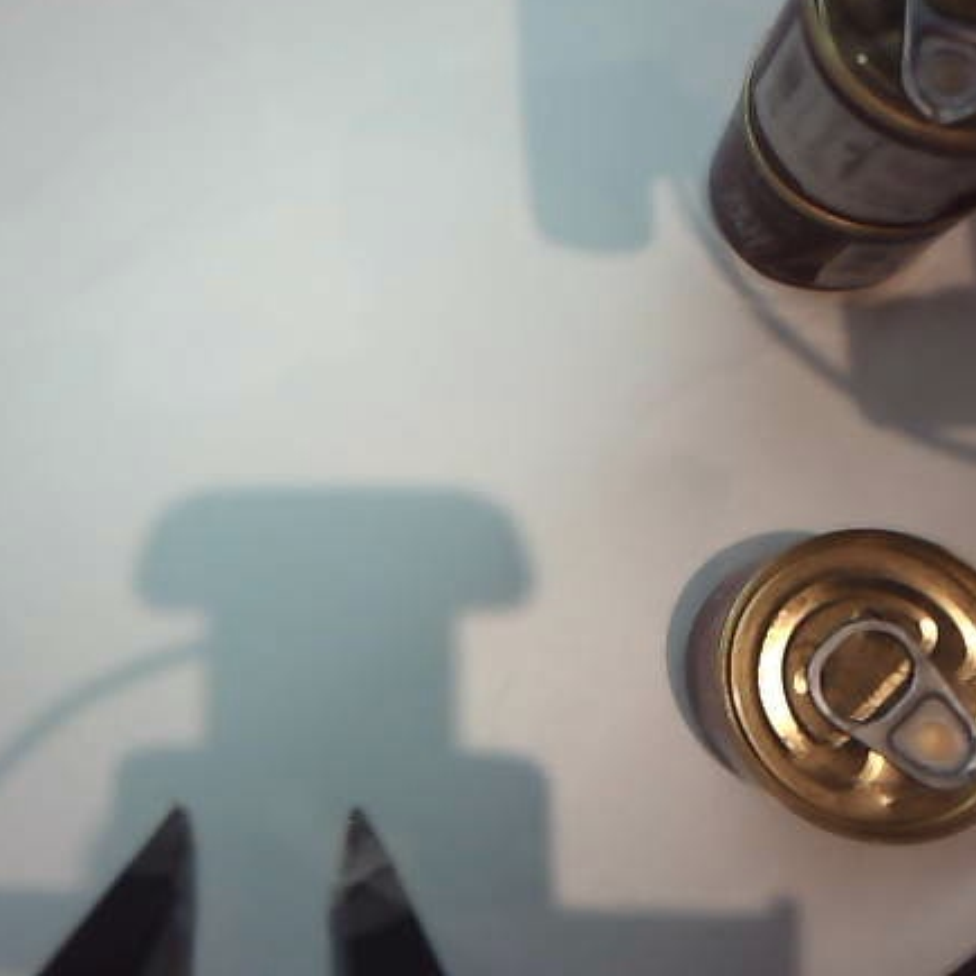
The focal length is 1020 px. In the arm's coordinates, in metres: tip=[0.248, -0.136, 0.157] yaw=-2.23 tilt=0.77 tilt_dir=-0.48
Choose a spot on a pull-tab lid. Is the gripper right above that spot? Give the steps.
Pull-tab lid: pixel (878, 671)
Spot straight below the gripper: (423, 768)
Offset right in the image ≈ 0.085 m
Offset up in the image ≈ 0.021 m
Image right, in the arm's axes = (cos(yaw), sin(yaw)) = (cos(-2.23), sin(-2.23)) = (-0.612, -0.790)
Image up, in the arm's axes = (-sin(yaw), cos(yaw)) = (0.790, -0.612)
Move = offset right * image right + offset up * image up = 0.085 * (-0.612, -0.790) + 0.021 * (0.790, -0.612) = (-0.035, -0.080) m
Goal = tip + move = (0.248, -0.136) + (-0.035, -0.080) = (0.213, -0.216) m
Length of the move = sqrt((-0.035)^2 + (-0.080)^2) = 0.087 m
Lined up (within 0.02 m)? 0.087 >= 0.02, so no
